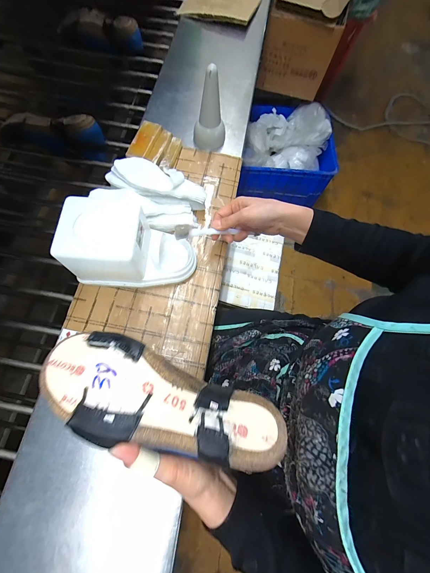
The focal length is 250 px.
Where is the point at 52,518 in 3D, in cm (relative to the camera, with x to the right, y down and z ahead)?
(-21.6, 30.6, 31.1)

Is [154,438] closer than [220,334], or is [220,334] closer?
[154,438]

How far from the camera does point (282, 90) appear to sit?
4.044ft

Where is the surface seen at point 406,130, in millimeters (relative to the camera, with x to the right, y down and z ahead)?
(1399, -1141, 1886)

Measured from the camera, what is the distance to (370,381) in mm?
194

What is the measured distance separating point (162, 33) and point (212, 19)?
6.37 inches

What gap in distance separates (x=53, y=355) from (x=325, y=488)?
25.8 cm

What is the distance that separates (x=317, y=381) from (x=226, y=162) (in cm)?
45.9

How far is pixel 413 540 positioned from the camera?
13.7 cm

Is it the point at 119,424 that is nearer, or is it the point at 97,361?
the point at 119,424

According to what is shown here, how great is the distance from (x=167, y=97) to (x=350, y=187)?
4.597 feet

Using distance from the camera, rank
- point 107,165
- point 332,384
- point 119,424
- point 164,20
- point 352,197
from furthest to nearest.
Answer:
point 352,197, point 164,20, point 107,165, point 332,384, point 119,424

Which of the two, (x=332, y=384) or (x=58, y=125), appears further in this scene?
(x=58, y=125)

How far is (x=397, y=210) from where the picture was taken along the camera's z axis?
1610 mm

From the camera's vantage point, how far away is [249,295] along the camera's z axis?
686 mm

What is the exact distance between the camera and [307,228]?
37.4 cm

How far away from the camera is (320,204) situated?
1.535 meters

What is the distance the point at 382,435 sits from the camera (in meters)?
0.167

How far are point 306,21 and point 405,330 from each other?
1.269 meters

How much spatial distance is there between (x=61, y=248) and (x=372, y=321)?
358 mm

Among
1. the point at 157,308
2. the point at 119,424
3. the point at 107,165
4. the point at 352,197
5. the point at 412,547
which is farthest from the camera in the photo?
the point at 352,197

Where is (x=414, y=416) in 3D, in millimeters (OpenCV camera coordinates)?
(122, 81, 156)

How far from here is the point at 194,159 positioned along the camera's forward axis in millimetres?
517
